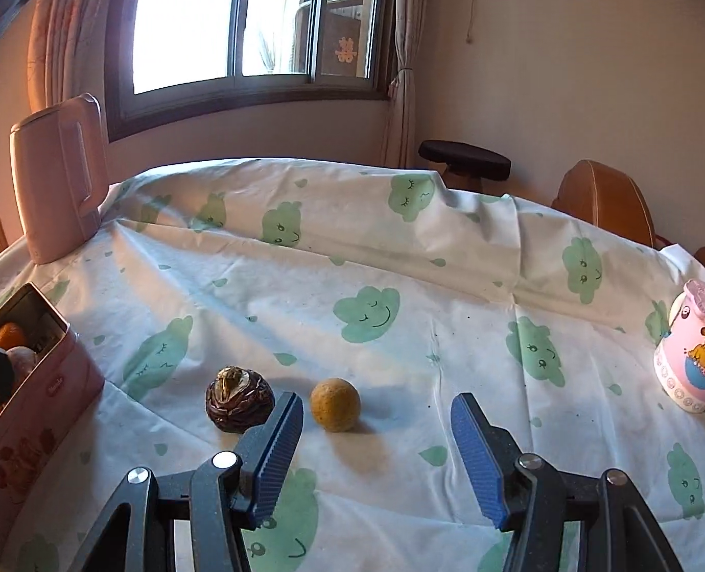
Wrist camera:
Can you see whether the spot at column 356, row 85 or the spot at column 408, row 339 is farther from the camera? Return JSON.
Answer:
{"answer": "spot at column 356, row 85"}
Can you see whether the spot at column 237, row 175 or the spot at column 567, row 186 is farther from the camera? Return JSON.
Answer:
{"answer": "spot at column 567, row 186"}
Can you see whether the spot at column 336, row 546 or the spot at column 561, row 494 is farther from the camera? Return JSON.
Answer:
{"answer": "spot at column 336, row 546"}
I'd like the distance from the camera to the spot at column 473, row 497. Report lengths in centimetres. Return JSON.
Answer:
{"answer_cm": 11.2}
